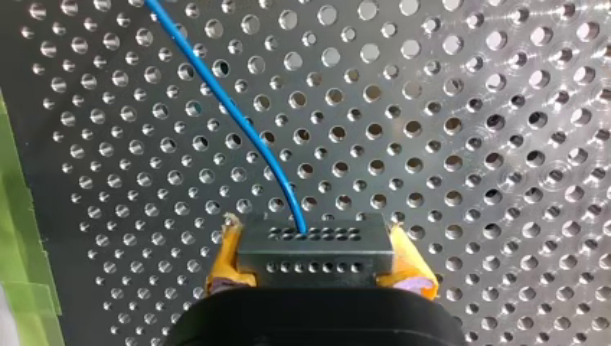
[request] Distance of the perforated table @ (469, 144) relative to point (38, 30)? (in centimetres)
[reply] 24.6 cm
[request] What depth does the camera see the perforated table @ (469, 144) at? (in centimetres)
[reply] 22.8 cm
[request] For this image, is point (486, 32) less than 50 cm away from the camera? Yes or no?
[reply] Yes
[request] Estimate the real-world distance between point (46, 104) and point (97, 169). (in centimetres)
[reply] 4.7 cm
